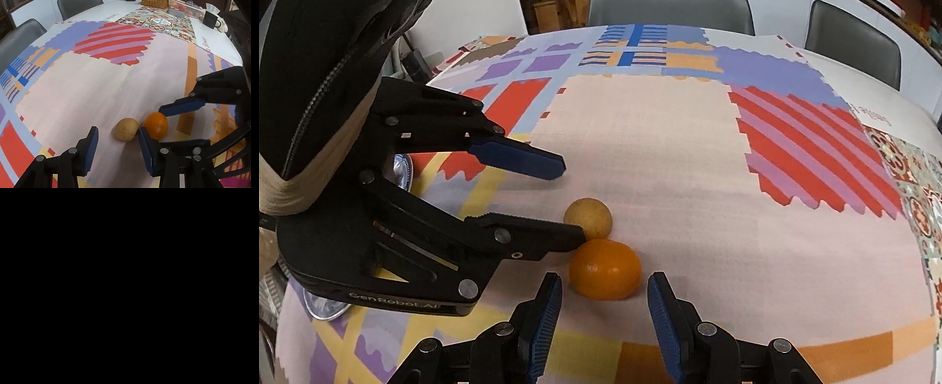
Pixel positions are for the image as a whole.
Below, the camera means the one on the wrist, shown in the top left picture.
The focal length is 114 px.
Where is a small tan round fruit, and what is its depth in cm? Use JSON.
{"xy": [126, 129], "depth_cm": 12.1}
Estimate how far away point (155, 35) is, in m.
0.27
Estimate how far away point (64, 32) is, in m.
0.32
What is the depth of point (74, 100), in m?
0.17
